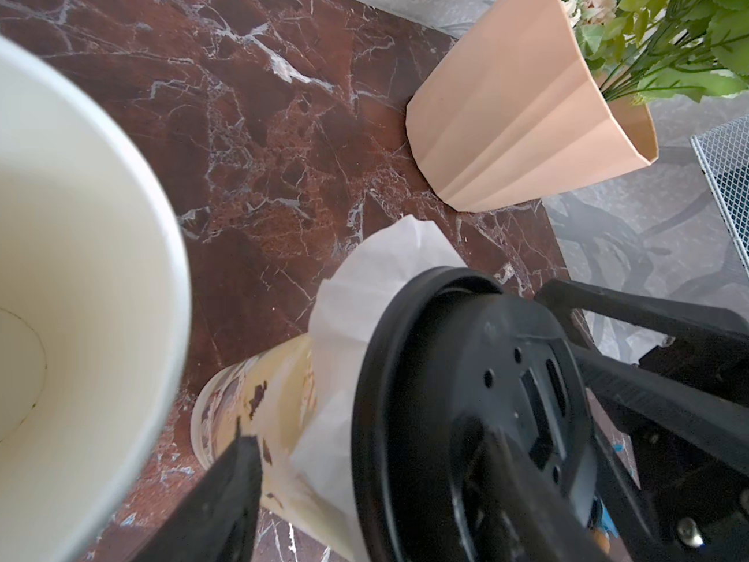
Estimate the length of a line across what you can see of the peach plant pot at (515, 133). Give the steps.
True size ~ 17.6 cm
Edges: (412, 151), (586, 64)
Size in the image = sqrt((586 - 412)**2 + (151 - 64)**2) = 195 px
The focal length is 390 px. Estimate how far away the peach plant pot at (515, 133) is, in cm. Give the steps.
Depth = focal length * true size / size in the image = 390 * 17.6 / 195 = 35.2 cm
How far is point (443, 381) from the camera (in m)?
0.09
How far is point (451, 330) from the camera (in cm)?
9.7
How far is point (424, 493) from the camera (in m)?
0.08
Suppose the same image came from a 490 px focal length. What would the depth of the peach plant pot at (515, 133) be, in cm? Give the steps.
Depth = focal length * true size / size in the image = 490 * 17.6 / 195 = 44.2 cm
